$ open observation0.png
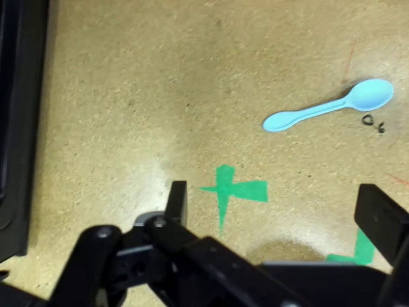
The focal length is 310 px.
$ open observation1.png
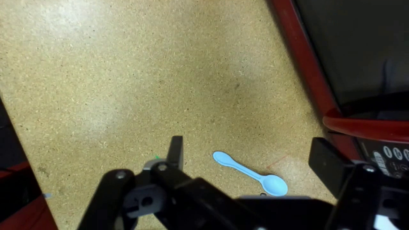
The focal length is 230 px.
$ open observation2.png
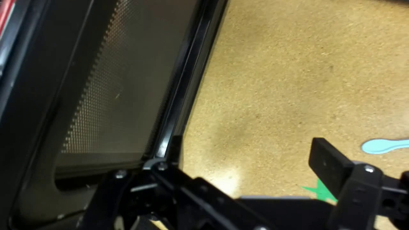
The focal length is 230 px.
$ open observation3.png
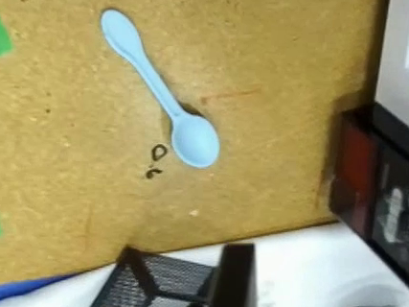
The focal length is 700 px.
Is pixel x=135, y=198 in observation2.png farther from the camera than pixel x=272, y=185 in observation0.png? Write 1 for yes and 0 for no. 0
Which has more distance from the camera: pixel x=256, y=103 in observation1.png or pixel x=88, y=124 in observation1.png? pixel x=256, y=103 in observation1.png
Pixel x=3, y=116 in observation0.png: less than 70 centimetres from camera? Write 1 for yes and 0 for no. 1
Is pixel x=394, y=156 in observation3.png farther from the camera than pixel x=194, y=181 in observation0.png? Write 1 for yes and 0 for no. 1
